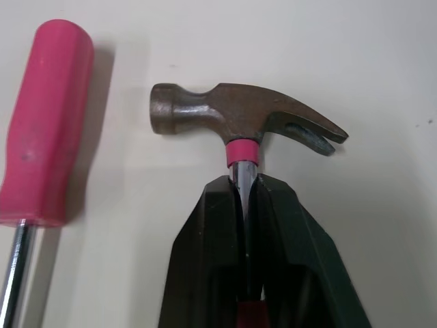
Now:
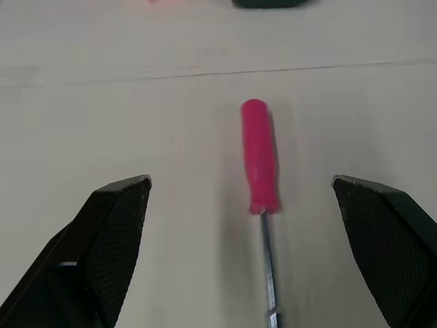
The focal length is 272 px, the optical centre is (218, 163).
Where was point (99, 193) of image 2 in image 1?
on the gripper
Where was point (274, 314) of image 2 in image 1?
out of view
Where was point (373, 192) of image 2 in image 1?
on the gripper
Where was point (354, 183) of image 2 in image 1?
on the gripper
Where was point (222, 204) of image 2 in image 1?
out of view
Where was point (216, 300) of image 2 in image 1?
out of view
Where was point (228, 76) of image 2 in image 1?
out of view
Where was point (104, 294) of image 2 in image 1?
on the gripper
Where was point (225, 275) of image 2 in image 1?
out of view
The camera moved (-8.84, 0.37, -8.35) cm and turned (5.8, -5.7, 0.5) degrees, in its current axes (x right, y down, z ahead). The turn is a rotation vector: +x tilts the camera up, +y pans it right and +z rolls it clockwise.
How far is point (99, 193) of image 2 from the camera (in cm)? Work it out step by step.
Same point in image 1: it moves with the camera, so can't triangulate
Estimated depth ~ 7.2 cm
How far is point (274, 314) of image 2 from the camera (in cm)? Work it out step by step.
Same point in image 1: out of view, so can't triangulate
Estimated depth ~ 14.5 cm
